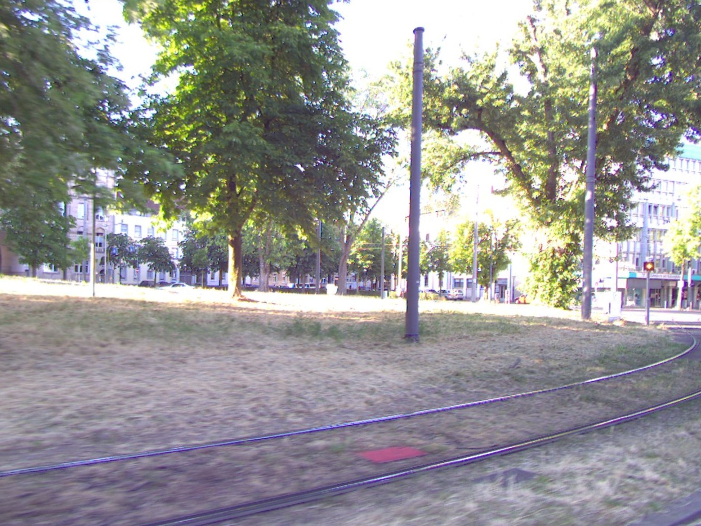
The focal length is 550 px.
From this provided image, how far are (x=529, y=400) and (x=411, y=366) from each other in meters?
2.11

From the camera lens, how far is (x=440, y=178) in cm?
2873

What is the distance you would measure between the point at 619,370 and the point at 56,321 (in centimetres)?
1101

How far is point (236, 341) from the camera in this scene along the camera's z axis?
388 inches

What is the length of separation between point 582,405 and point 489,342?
204 inches

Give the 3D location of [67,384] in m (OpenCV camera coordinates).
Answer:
(-3.28, 1.36, 6.03)

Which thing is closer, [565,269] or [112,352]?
[112,352]

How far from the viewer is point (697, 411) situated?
7.72 meters

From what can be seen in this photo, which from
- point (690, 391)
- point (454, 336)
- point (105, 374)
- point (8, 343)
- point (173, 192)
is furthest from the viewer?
point (173, 192)

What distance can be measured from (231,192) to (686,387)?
1297 cm

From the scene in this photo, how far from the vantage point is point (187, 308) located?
15.4 meters

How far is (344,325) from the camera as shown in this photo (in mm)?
13811

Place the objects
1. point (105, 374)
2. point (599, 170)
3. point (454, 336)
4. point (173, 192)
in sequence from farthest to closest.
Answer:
point (599, 170), point (173, 192), point (454, 336), point (105, 374)

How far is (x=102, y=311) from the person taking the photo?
13.0 m

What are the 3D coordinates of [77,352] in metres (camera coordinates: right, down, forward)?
(-4.07, 1.28, 7.80)

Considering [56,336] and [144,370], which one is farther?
[56,336]

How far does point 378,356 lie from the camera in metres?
9.89

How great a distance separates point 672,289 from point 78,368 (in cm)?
9037

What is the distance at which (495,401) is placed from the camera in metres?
7.71

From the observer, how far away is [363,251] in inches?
2815

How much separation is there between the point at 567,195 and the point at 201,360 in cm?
2471

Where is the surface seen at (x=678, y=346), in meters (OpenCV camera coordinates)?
(9.30, 2.32, 17.15)

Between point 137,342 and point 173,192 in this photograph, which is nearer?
point 137,342
